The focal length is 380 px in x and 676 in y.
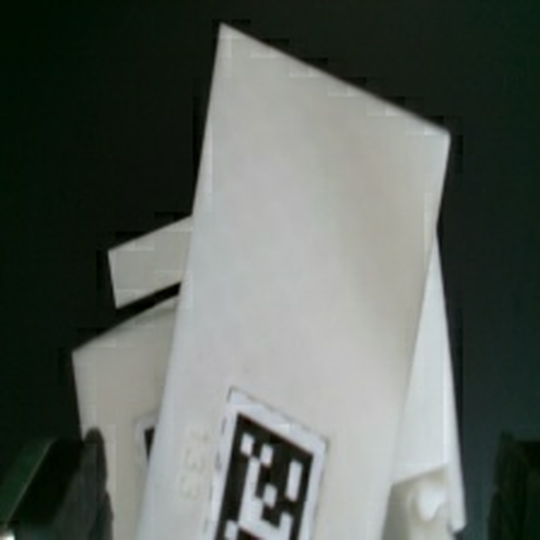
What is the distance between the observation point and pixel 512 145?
0.825ft

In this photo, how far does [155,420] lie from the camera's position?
0.124 meters

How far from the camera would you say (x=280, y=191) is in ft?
0.299

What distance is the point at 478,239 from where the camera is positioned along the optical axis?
0.253 m

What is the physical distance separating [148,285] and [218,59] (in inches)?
6.05

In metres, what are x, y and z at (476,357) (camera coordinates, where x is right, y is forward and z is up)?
(0.135, 0.255, -0.035)

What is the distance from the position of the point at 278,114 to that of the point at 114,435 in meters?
0.080

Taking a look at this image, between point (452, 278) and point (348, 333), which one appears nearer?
point (348, 333)

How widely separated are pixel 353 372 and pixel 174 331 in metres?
0.043

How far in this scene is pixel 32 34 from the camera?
0.253 meters

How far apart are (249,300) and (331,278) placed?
0.78 inches

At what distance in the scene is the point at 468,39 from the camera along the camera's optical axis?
251mm

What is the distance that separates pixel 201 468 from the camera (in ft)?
0.302

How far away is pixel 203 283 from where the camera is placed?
0.300ft

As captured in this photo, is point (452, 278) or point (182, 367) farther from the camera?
point (452, 278)

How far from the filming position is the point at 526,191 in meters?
0.252

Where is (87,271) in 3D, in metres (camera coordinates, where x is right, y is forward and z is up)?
(-0.125, 0.258, -0.002)

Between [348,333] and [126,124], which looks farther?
[126,124]

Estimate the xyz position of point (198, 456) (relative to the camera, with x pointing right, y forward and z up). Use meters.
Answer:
(-0.018, 0.092, -0.026)

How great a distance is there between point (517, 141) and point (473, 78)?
3.7 centimetres
